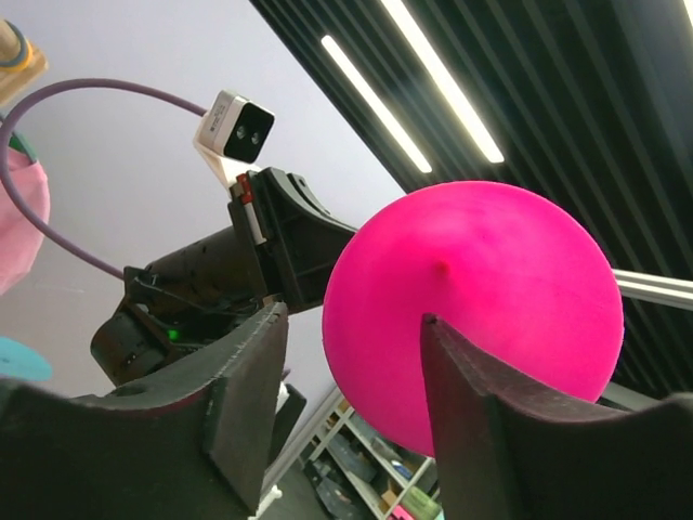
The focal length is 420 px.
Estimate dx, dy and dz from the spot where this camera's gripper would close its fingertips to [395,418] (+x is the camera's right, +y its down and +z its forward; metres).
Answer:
(0.016, 0.038, 0.004)

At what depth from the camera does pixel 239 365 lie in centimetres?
9.2

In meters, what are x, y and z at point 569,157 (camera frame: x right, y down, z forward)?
(1.121, -0.552, 2.178)

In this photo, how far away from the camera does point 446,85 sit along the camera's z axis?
2305 millimetres

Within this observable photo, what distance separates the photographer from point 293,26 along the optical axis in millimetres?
2925

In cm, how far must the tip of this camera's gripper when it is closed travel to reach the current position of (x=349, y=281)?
1.8

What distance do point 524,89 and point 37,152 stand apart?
6.563 feet

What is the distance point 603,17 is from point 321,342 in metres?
1.56

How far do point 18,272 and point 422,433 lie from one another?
607 mm

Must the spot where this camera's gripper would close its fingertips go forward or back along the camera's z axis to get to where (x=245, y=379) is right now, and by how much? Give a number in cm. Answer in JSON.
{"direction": "back", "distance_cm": 5.3}

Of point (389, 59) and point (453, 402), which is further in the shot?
point (389, 59)

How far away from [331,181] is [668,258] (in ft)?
7.13

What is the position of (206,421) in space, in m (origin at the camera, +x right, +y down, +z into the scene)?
(-0.025, 0.027, 0.072)

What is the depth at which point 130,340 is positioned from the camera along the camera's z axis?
0.33 metres

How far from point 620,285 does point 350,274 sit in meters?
0.67

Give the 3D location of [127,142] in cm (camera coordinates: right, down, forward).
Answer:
(-39.5, -21.2, 73.3)

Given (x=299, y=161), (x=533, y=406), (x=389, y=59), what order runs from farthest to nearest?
(x=389, y=59) → (x=299, y=161) → (x=533, y=406)

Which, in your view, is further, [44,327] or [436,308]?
[44,327]

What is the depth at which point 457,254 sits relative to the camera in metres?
0.16

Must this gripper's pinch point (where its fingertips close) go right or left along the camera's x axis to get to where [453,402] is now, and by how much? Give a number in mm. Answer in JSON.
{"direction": "right", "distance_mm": 24}

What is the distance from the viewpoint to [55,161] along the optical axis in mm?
691

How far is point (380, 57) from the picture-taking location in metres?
2.58

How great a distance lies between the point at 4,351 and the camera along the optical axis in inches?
14.97

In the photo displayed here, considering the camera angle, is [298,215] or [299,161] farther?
[299,161]

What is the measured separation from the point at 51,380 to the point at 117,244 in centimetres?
26.7

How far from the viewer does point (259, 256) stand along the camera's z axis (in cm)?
28.2

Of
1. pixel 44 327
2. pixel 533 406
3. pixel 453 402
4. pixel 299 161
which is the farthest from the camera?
pixel 299 161
